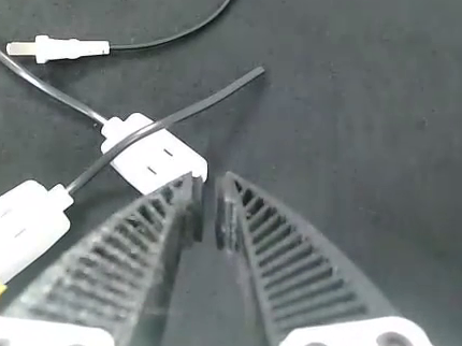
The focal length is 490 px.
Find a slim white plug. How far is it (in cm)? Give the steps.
Location: (60, 48)
Opposite edges: (6, 49), (110, 49)
Span in the image = 110 − 6 = 104 px
True span ≈ 5.4 cm
Distance from the camera = focal length × true span ÷ span in the image = 490 × 5.4 ÷ 104 = 25.4 cm
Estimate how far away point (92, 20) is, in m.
0.285
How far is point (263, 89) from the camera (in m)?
0.272
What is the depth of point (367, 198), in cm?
25.0
